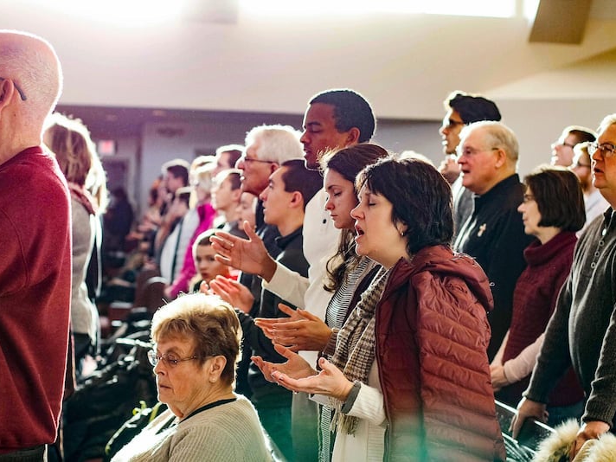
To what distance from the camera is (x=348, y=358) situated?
2149 millimetres

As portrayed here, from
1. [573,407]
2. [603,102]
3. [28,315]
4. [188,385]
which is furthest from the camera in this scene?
[603,102]

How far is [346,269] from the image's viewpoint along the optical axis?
2556 millimetres

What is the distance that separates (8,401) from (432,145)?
8422mm

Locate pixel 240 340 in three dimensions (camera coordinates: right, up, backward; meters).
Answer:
(-0.18, -0.29, -2.42)

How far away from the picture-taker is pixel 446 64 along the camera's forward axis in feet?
31.3

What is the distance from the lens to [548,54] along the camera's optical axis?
9296 mm

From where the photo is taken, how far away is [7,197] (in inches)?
73.1

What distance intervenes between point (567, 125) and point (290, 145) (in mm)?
6166

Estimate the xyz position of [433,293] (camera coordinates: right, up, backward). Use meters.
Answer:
(0.26, -0.13, -1.94)

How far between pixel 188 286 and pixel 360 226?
3.25 meters

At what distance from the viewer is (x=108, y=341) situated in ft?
18.9

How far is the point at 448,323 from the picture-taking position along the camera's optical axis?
6.35 ft

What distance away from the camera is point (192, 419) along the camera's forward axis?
224 centimetres

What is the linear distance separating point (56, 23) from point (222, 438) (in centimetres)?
780

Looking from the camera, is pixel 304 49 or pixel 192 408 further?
pixel 304 49

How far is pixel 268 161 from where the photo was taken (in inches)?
143

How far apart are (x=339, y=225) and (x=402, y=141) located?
771cm

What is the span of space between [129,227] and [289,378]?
394 inches

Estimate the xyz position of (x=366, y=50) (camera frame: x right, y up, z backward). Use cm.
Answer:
(60, 185, -947)

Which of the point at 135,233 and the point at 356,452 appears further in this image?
the point at 135,233

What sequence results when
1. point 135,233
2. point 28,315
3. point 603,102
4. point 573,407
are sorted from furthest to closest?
point 135,233, point 603,102, point 573,407, point 28,315

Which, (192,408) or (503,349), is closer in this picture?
(192,408)
